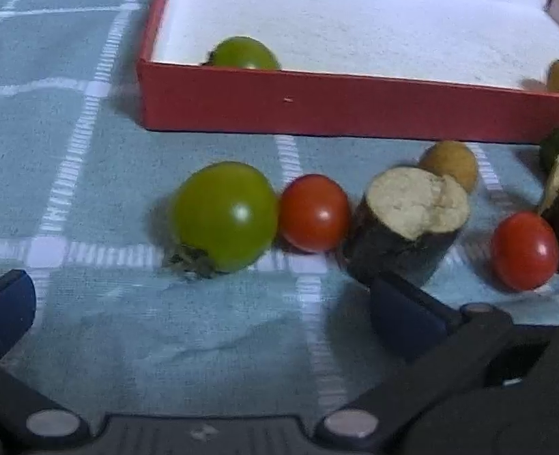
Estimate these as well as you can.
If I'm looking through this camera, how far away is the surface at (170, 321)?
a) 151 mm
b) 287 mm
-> a) 151 mm
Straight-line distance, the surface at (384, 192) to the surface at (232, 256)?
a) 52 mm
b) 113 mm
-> a) 52 mm
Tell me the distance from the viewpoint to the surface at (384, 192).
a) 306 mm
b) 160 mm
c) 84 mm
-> b) 160 mm
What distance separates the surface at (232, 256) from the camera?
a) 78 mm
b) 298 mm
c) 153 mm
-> c) 153 mm
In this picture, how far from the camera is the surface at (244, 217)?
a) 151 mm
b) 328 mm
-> a) 151 mm
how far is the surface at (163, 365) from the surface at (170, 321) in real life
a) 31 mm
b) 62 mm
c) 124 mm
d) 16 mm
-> d) 16 mm
